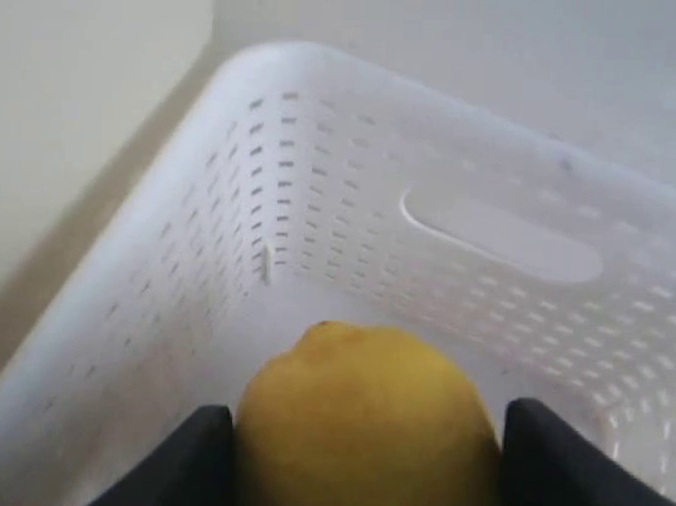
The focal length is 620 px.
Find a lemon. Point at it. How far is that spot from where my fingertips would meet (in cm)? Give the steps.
Where the fingertips would meet: at (368, 449), depth: about 12.0 cm
Lemon: at (370, 464), depth: about 10.3 cm
Ahead = object depth - fingertip depth = 10.3 - 12.0 = -1.7 cm
Right of the fingertips: about 0.0 cm
Down from the fingertips: about -0.2 cm
Straight-line distance = sqrt(ahead^2 + right^2 + down^2) = sqrt((-1.7)^2 + 0.0^2 + (-0.2)^2) = 1.7 cm
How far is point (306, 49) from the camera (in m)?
0.13
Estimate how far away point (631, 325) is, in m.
0.17
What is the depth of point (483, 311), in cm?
19.1
